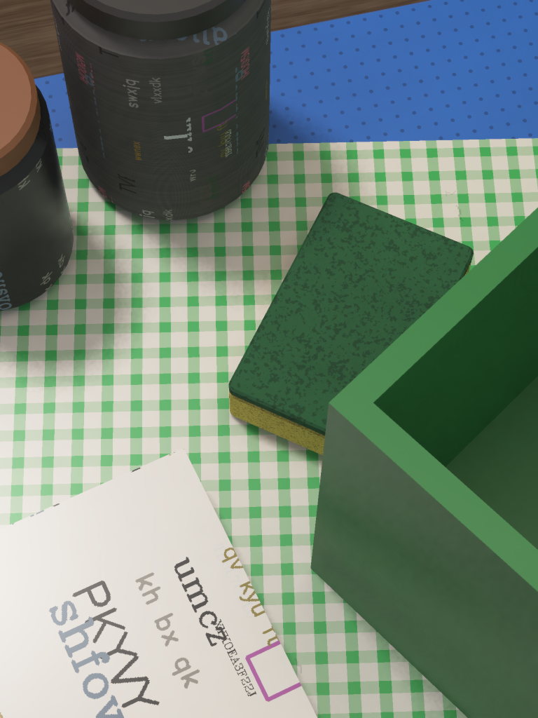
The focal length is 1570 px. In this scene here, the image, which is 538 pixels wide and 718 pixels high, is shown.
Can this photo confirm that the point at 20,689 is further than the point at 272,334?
No

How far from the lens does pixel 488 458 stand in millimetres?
660

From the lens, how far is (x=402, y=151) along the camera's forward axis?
72.8cm

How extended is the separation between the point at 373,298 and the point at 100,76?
14.7 centimetres

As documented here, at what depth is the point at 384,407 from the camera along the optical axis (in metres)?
0.504

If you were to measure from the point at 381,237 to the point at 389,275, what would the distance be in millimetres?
19

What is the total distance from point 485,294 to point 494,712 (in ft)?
0.566

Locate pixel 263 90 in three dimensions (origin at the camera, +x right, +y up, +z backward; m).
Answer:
(-0.003, 0.113, -0.662)

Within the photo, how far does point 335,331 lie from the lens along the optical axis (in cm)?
65.6

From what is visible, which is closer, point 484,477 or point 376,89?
point 484,477

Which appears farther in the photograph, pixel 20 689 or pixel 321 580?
pixel 321 580

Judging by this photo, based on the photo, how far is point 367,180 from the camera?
721mm

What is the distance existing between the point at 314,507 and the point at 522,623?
0.567 ft

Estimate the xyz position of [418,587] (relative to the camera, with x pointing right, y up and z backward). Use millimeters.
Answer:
(52, -80, -550)

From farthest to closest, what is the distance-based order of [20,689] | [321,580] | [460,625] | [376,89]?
1. [376,89]
2. [321,580]
3. [20,689]
4. [460,625]

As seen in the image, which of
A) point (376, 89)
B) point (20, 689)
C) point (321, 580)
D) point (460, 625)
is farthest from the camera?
point (376, 89)

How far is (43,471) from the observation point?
65.9 centimetres

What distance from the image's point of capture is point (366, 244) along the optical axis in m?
0.674

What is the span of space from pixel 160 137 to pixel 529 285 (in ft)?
0.592

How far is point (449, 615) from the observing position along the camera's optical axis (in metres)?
0.544

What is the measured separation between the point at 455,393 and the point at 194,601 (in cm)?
13.0

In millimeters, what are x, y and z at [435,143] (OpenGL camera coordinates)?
(78, 100, -730)

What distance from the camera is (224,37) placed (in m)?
0.598
